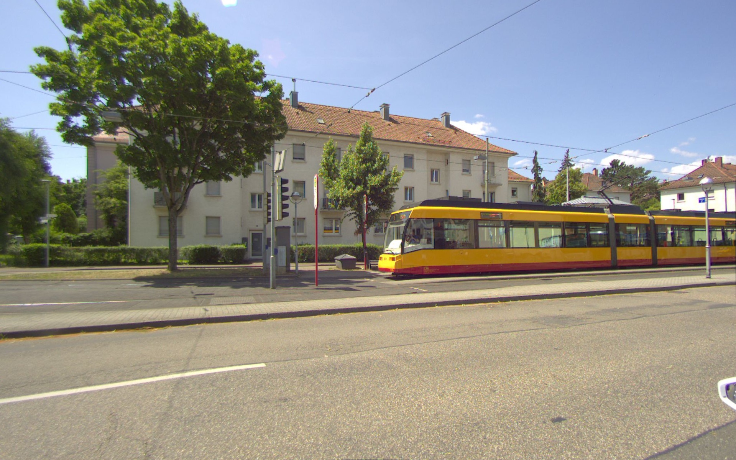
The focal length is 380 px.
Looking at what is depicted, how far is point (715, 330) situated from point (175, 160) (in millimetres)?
17737

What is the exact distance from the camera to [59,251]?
69.5ft

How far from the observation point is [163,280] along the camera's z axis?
14.3 meters

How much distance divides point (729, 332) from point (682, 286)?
743 centimetres

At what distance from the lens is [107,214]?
1460 inches

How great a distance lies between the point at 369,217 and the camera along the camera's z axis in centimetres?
2102

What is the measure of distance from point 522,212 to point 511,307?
1105 cm

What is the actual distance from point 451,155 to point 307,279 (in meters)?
25.9

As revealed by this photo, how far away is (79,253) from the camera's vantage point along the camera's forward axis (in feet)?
70.3

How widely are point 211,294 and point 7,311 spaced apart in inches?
159

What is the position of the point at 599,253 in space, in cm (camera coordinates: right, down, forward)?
(1205, 104, 1986)

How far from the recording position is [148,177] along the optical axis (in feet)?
52.5

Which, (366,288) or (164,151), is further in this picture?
(164,151)

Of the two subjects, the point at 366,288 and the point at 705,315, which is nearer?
the point at 705,315

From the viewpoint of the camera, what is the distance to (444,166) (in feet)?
121

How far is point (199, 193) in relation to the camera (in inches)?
1090

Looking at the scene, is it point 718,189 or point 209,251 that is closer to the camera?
point 209,251

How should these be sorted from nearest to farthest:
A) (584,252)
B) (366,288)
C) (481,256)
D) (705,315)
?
1. (705,315)
2. (366,288)
3. (481,256)
4. (584,252)

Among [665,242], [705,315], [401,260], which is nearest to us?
[705,315]

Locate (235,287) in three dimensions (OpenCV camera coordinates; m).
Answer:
(-4.28, 1.66, 11.97)

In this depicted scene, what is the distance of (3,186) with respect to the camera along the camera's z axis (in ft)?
72.8

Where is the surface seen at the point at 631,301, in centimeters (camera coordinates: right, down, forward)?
(600, 152, 868)

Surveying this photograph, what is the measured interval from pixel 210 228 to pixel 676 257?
30726mm
